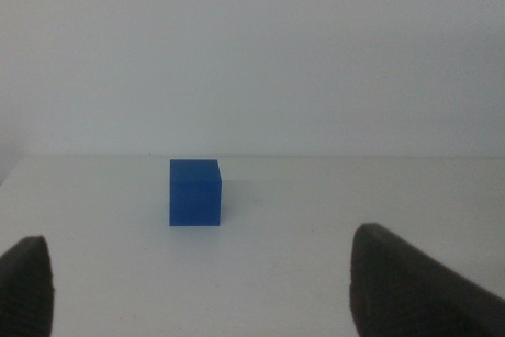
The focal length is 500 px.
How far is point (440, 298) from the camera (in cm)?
8.1
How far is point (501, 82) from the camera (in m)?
0.61
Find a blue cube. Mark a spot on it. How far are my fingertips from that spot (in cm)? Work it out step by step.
Where the fingertips would meet: at (211, 261), depth ~ 11.9 cm
Blue cube: at (195, 193), depth ~ 47.8 cm
Ahead = object depth - fingertip depth = 47.8 - 11.9 = 35.9 cm
Right of the fingertips ~ -0.3 cm
Down from the fingertips ~ 2.1 cm
Total distance = sqrt(ahead**2 + right**2 + down**2) = sqrt(35.9**2 + (-0.3)**2 + 2.1**2) = 36.0 cm
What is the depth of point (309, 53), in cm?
60.0
